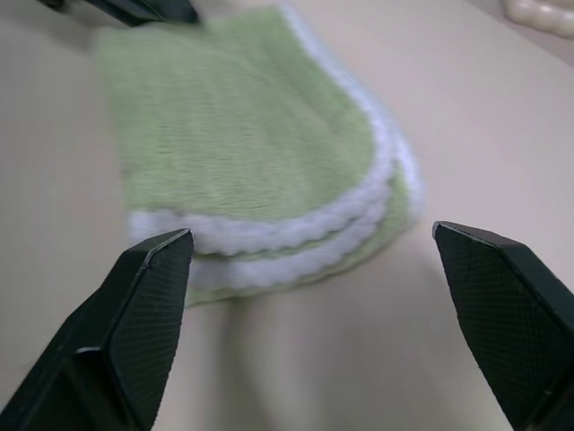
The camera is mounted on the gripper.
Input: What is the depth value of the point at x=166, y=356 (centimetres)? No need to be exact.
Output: 8cm
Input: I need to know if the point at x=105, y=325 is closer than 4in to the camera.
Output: yes
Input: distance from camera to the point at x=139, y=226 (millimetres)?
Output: 116mm
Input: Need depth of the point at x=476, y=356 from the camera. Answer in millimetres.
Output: 82mm
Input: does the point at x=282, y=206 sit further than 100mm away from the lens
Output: yes
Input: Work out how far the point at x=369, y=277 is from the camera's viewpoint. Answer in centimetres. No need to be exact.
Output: 14cm
